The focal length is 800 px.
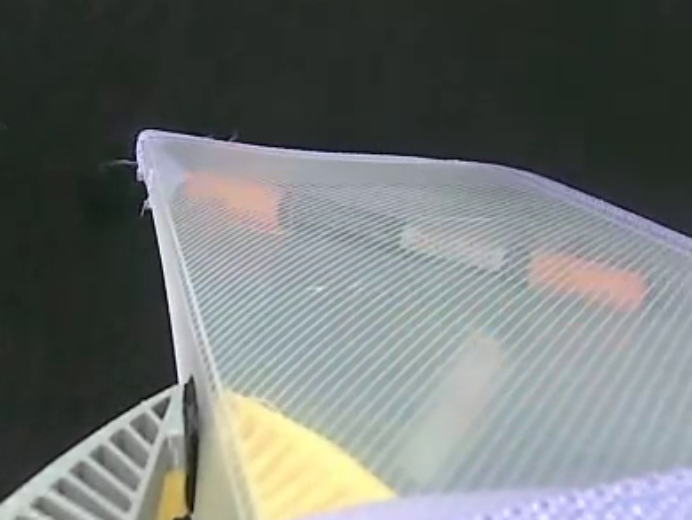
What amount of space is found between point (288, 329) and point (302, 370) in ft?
0.05

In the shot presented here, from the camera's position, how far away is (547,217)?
284mm

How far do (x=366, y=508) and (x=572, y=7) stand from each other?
12.23 inches

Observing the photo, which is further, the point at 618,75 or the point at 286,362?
the point at 618,75

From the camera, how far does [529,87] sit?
348 millimetres

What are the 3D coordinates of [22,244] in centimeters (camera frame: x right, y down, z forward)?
(-11.2, -0.6, 27.2)

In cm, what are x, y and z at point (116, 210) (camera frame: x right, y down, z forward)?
(-8.2, -1.8, 28.4)

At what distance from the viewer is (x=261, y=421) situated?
4.70 inches

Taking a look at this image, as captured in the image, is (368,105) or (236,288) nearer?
(236,288)

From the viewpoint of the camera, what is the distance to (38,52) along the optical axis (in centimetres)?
27.2

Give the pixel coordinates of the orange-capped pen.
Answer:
(584, 277)

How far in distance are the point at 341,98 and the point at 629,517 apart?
9.80 inches

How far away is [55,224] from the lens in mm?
277

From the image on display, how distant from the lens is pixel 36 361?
0.903 feet

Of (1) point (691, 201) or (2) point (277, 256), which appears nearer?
(2) point (277, 256)

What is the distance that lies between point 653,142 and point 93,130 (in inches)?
9.24

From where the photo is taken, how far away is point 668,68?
0.36 meters

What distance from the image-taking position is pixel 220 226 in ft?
0.81
